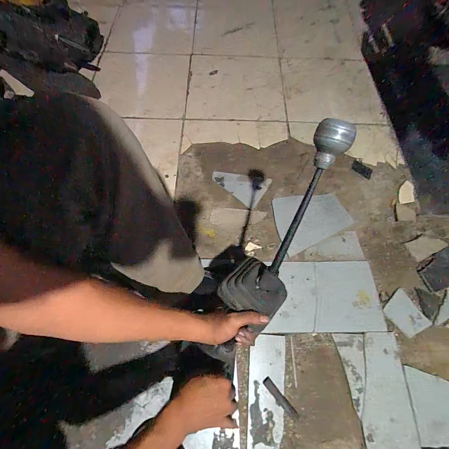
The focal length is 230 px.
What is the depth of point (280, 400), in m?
0.549
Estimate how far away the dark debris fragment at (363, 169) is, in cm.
80.9
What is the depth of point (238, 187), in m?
0.796
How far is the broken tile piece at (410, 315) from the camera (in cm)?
63.5
